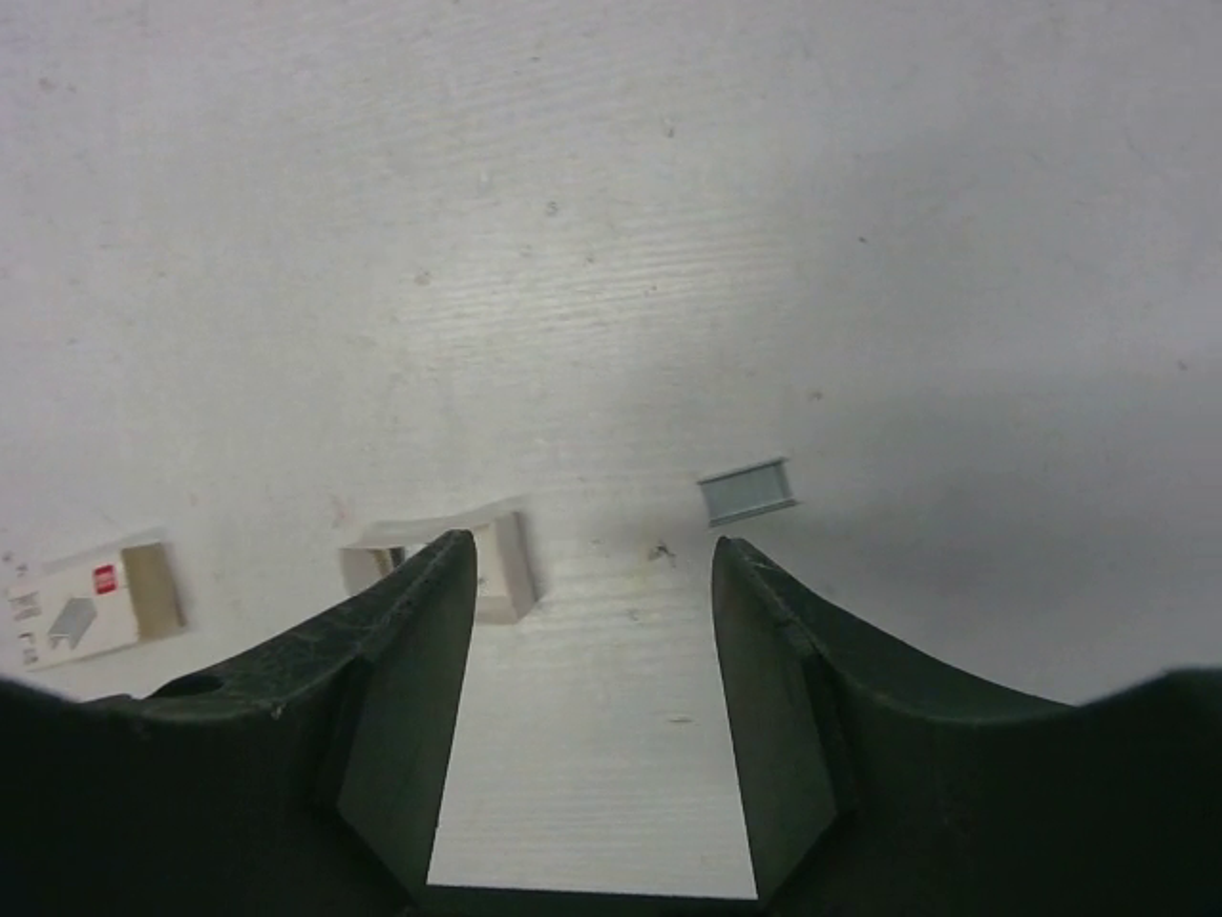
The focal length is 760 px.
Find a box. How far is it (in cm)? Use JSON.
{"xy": [111, 600], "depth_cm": 23.5}
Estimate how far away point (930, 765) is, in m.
0.05
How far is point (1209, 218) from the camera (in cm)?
17.6
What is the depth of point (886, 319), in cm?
19.3
